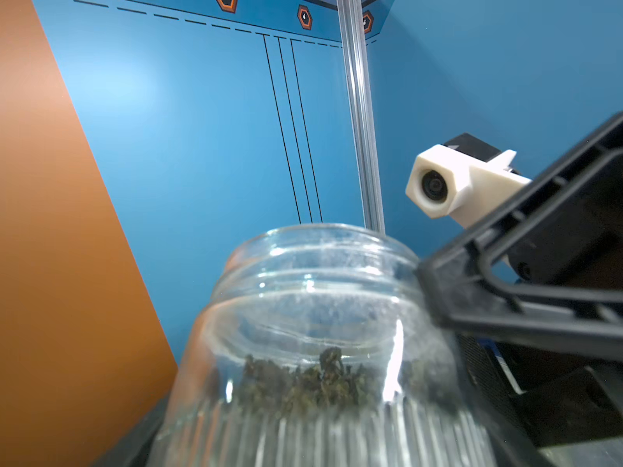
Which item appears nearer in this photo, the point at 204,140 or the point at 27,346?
the point at 27,346

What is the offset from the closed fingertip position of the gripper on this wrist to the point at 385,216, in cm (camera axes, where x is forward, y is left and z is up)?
(68.5, -22.0, 9.7)

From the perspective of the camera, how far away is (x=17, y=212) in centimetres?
30.2

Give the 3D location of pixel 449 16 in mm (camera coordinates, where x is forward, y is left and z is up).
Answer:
(513, -283, 414)

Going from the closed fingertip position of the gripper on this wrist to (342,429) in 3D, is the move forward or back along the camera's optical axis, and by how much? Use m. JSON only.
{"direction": "back", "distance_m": 0.050}

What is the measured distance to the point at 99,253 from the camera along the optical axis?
35.6 cm

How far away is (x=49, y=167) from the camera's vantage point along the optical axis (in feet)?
1.037

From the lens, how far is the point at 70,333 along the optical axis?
342mm

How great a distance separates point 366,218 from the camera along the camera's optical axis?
788mm

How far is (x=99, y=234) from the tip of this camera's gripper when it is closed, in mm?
385

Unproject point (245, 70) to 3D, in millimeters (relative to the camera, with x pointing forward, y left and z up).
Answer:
(479, 120, 279)

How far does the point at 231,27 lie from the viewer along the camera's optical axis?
45.3cm

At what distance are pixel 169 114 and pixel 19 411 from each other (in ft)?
1.271

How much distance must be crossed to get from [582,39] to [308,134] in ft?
1.639

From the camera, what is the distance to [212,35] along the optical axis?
1.417 ft

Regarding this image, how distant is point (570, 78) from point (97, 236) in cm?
77.2

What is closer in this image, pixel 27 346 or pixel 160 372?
pixel 27 346

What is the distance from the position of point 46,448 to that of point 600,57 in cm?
94.2

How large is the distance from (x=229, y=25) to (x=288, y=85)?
142mm

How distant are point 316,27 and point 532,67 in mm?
445

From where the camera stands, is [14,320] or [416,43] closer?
[14,320]

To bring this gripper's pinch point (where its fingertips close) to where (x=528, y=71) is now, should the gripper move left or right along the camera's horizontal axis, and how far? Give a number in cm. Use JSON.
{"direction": "right", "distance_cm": 39.7}

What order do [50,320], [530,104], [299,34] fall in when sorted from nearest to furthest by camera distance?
1. [50,320]
2. [530,104]
3. [299,34]

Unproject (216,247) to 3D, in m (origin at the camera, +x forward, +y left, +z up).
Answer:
(0.469, 0.166, -0.022)

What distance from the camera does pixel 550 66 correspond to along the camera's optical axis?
43.8 centimetres

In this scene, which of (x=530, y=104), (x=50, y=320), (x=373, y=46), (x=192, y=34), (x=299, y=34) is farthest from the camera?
(x=373, y=46)

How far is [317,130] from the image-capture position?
2.039 feet
